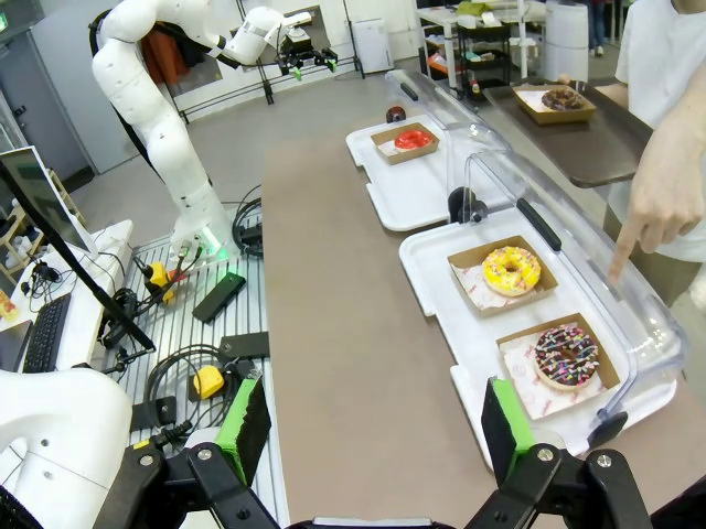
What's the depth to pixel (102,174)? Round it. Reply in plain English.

Approximately 3.86 m.

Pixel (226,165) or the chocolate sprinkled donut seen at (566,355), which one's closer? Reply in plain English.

The chocolate sprinkled donut seen at (566,355), I think.

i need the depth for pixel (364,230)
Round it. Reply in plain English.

The depth is 0.80 m.

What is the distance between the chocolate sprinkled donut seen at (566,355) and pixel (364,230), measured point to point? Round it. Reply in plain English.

It comes to 0.46 m.

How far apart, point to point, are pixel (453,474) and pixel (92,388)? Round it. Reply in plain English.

~0.44 m

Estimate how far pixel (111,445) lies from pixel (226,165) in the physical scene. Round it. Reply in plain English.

roughly 2.92 m

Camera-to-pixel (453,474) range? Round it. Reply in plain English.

0.45 m or so.

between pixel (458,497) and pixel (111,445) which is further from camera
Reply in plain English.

Pixel (458,497) sits farther back.

